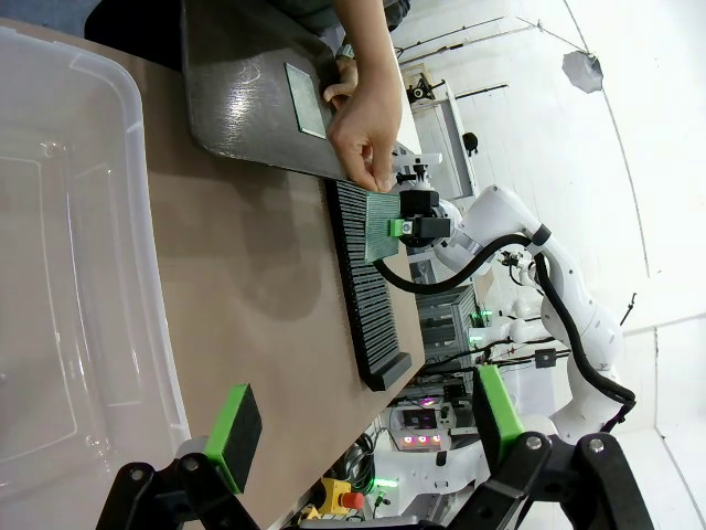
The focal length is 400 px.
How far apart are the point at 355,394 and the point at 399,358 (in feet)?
0.568

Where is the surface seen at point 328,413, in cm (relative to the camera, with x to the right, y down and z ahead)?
(-4.1, 23.2, 62.2)

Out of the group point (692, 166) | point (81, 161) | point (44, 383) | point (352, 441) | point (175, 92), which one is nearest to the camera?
point (44, 383)

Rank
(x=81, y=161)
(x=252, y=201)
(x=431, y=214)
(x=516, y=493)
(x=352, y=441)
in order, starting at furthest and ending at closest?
(x=352, y=441), (x=431, y=214), (x=252, y=201), (x=81, y=161), (x=516, y=493)

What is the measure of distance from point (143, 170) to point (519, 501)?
0.962 ft

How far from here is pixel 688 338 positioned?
118.60 inches

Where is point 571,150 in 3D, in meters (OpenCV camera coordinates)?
(2.095, -1.150, 3.318)

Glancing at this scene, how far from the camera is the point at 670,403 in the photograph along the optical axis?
316.6 centimetres

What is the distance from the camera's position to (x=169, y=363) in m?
0.258

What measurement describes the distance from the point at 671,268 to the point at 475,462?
3570mm

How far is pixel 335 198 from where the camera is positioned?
757 millimetres

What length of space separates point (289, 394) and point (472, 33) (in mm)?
4164

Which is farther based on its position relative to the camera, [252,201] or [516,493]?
[252,201]

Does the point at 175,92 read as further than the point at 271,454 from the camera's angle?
No

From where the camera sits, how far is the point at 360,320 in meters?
0.747

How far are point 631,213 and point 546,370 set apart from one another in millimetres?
2053

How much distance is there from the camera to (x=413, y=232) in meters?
0.569

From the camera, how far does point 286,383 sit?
21.31 inches

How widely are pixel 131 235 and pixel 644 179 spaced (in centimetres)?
415.7

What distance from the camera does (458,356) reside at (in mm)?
2555

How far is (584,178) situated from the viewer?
331.2 centimetres

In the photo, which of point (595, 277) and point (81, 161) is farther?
point (595, 277)

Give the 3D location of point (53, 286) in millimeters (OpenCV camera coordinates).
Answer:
(-249, 13, 267)
